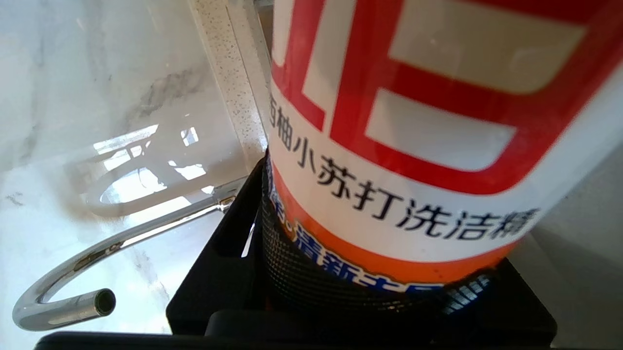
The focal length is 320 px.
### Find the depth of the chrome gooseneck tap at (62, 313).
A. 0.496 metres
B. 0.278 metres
B.

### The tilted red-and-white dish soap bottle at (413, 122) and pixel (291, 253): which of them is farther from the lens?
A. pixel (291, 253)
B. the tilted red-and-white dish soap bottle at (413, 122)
A.

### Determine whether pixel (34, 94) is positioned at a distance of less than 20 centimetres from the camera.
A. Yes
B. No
B.

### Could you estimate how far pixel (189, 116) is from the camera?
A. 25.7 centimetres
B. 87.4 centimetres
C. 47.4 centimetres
C.

